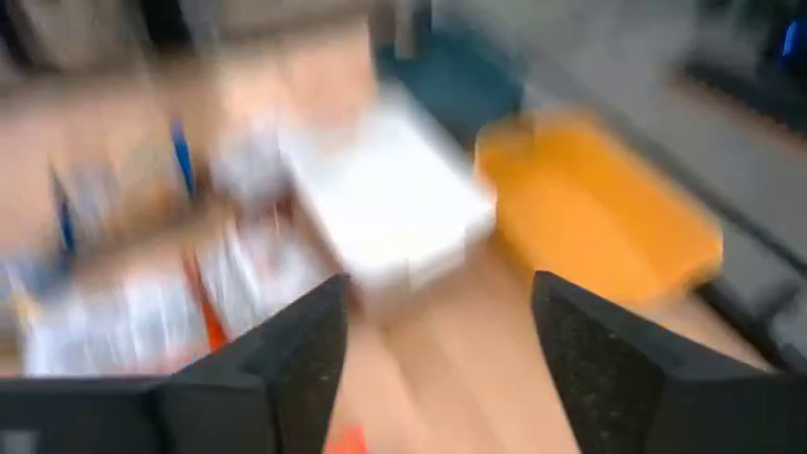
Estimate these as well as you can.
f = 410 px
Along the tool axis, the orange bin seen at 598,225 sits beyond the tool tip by 12 inches.
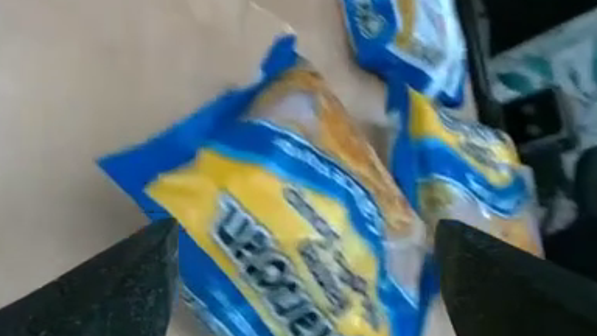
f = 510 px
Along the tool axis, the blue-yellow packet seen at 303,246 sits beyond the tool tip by 2 inches.
